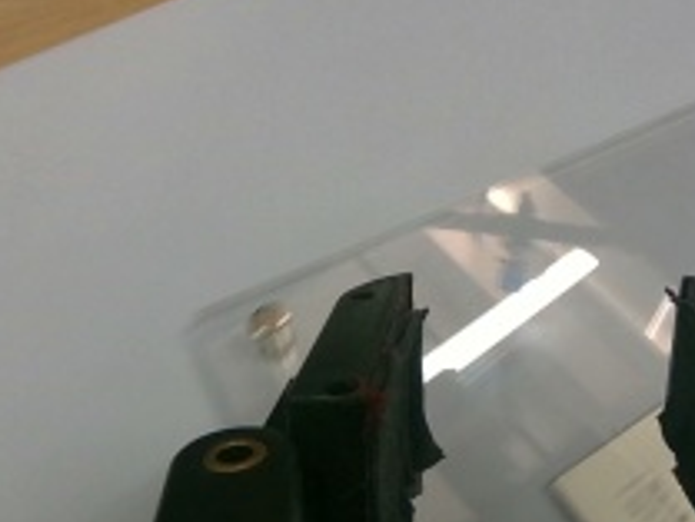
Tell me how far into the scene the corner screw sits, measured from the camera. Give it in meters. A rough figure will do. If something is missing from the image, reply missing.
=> 0.18 m
